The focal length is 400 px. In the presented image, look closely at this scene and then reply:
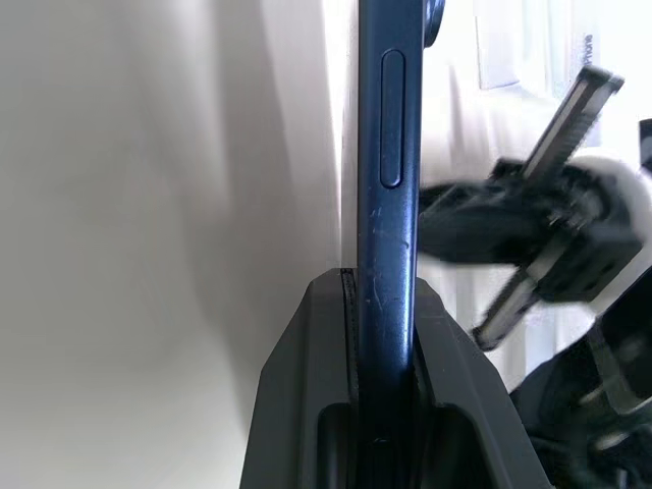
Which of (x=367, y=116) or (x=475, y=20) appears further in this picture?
(x=475, y=20)

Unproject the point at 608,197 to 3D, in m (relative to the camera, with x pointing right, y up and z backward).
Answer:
(0.108, 0.019, -0.151)

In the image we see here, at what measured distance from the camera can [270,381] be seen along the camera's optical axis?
62 millimetres

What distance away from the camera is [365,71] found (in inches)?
2.47

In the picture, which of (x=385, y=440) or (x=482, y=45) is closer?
(x=385, y=440)

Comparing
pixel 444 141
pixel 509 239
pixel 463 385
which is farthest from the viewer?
pixel 444 141

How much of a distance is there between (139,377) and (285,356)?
47 millimetres

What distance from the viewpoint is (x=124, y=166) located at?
0.297 feet

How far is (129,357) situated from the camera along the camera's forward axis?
92 millimetres

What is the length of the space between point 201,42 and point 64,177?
4.9 cm

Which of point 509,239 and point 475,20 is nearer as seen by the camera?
point 509,239

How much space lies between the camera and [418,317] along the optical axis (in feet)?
0.242

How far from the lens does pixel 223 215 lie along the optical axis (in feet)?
0.348

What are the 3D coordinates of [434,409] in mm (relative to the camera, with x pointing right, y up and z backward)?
(16, -24, -58)

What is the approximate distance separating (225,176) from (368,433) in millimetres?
73

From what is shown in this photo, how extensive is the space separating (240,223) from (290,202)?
1.8 cm

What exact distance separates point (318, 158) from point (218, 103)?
0.036m

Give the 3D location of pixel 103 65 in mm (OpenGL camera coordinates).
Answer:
(-49, 40, -87)

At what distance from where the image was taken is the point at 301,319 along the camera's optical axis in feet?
0.243

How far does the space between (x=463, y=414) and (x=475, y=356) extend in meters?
0.013

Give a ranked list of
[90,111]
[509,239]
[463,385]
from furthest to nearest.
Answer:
1. [509,239]
2. [90,111]
3. [463,385]

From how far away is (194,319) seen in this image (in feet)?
0.330

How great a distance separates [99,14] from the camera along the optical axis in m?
0.086
